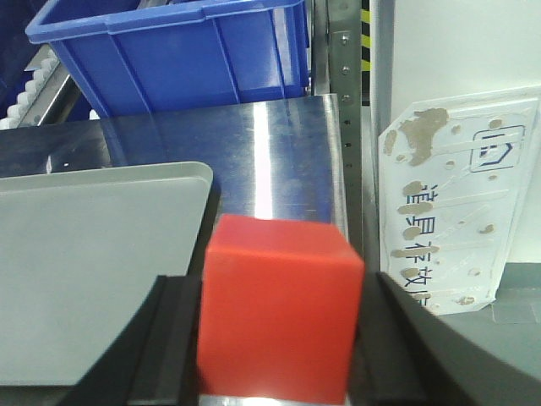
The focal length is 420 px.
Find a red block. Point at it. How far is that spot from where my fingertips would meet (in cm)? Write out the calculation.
Where the fingertips would meet: at (269, 290), depth ≈ 12.0 cm
Red block: at (282, 279), depth ≈ 9.5 cm
Ahead = object depth - fingertip depth = 9.5 - 12.0 = -2.5 cm
Right of the fingertips ≈ 0.3 cm
Down from the fingertips ≈ -0.9 cm
Total distance = √(ahead² + right² + down²) = √((-2.5)² + 0.3² + (-0.9)²) = 2.7 cm
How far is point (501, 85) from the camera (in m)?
0.78
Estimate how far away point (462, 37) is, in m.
0.73
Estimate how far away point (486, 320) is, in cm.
115.9
